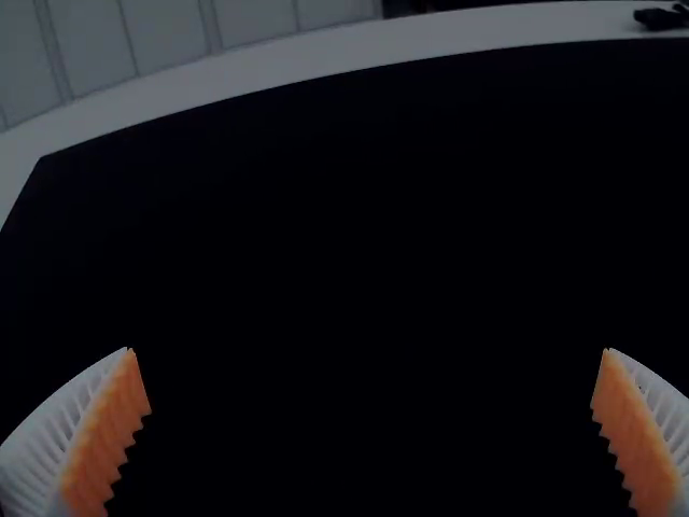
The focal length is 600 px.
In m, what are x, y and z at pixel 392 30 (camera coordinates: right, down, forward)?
(0.026, -0.365, 0.844)

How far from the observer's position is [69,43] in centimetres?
280.4

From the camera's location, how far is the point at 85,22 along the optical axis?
2.756 metres

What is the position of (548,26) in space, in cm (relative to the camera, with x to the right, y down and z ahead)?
(26.7, -37.5, 81.1)

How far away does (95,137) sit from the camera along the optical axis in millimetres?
657

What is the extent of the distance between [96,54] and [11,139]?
2.596 metres

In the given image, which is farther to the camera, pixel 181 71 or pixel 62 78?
pixel 62 78

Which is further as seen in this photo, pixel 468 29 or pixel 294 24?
pixel 294 24

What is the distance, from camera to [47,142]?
70.9 cm

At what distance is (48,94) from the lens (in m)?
2.960

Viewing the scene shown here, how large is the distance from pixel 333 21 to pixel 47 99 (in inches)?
71.99

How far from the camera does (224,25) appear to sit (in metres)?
3.026

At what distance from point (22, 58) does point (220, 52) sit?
131.1 cm

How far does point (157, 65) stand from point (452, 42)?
9.281 feet

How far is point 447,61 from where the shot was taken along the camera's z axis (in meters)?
0.679

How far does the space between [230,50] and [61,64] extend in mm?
1079

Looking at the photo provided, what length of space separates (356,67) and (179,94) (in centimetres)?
24.9

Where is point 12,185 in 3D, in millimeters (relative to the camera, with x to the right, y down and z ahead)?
(-462, -106, 611)

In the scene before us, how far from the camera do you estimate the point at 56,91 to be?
116.69 inches

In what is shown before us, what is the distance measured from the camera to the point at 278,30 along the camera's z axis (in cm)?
312.9
